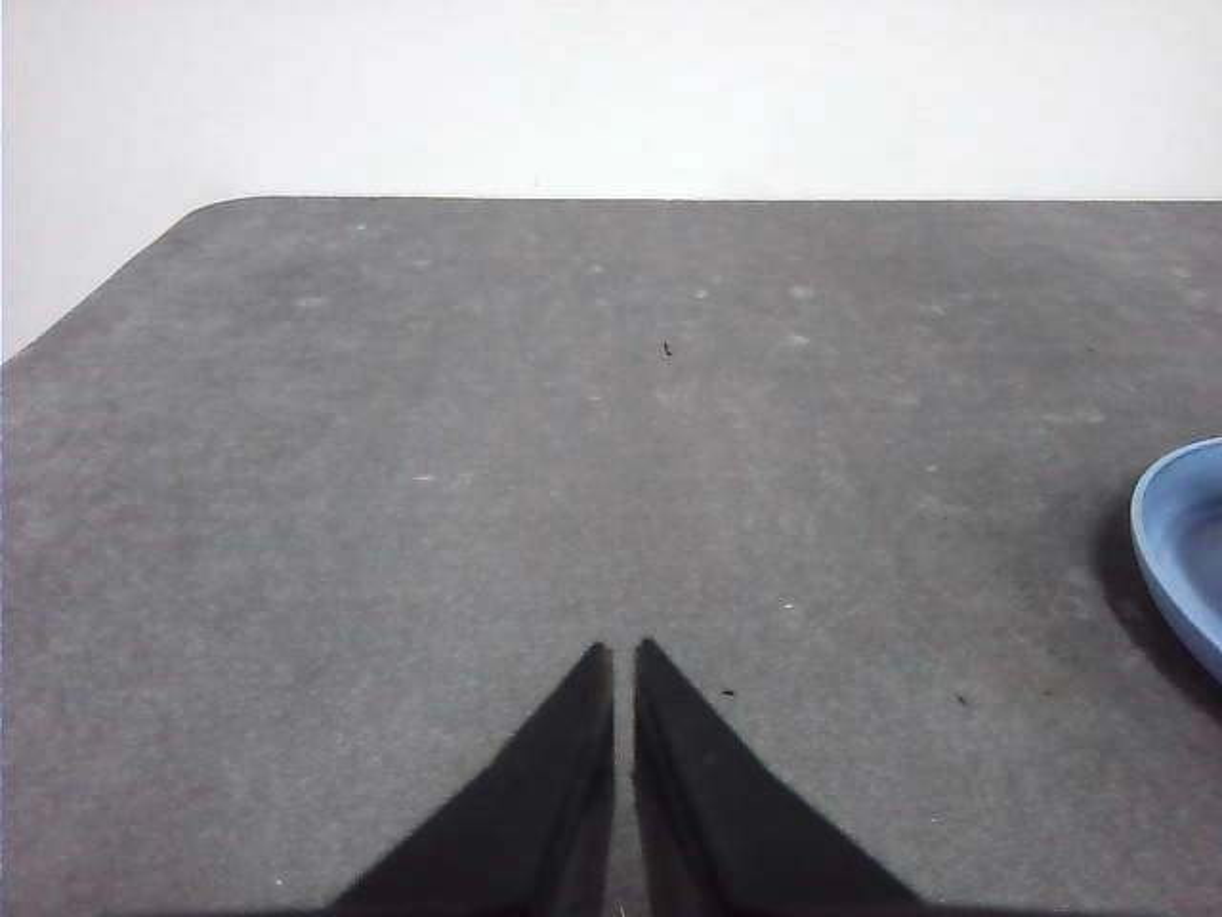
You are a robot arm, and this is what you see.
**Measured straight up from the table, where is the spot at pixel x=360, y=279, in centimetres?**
0.0 centimeters.

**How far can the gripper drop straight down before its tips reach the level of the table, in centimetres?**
11.8 centimeters.

